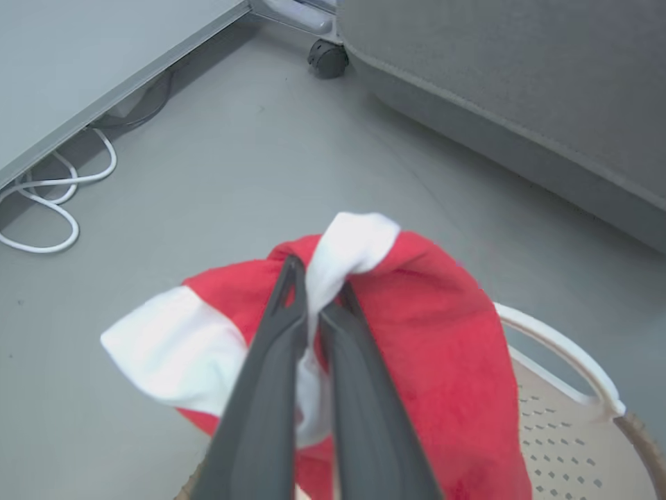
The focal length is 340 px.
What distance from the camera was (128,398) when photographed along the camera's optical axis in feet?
1.144

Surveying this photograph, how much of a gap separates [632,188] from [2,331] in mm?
689

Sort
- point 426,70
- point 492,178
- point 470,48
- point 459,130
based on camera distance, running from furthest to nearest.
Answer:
point 492,178 > point 459,130 > point 426,70 > point 470,48

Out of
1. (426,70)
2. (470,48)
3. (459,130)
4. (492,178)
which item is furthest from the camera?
(492,178)

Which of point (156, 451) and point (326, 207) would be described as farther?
point (326, 207)

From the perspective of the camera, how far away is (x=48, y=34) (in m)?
0.351

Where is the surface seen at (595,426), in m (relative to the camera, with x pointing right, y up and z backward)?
(0.164, -0.110, -0.212)

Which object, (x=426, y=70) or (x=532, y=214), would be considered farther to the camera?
(x=532, y=214)

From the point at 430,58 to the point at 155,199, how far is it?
386mm

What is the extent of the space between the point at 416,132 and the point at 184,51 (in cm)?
37.6

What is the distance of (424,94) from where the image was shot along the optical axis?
1.280 ft

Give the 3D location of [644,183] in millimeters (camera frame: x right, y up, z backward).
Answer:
(274, 58, -294)

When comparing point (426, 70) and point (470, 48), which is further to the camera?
point (426, 70)

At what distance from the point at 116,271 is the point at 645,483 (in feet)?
1.675

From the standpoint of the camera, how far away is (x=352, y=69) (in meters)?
0.566

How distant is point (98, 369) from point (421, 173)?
46.0cm

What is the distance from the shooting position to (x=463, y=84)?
344mm

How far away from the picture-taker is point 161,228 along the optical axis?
438 mm

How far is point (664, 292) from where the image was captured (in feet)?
1.245

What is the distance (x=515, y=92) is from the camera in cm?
31.3

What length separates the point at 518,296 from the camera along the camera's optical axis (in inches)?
15.41

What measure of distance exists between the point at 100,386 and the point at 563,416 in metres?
0.423

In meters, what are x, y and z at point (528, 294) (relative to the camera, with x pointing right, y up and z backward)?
(0.223, -0.050, -0.392)
